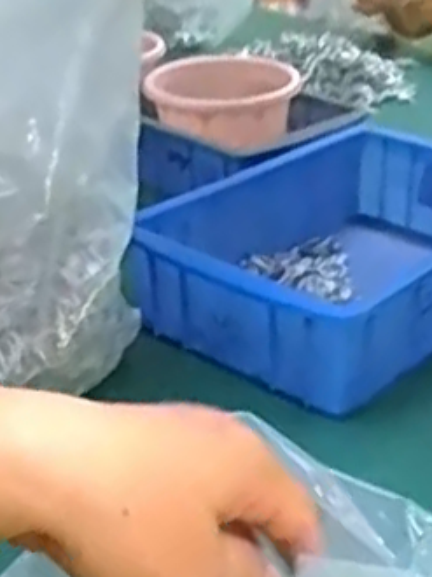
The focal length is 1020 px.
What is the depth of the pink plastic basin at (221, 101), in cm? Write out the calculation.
Edge pixels: (142, 88), (301, 88)
Actual span ≈ 15.2 cm
Span in pixels = 301 − 142 = 159 px
Depth = focal length × actual span / span in pixels = 1020 × 15.2 / 159 = 97.5 cm
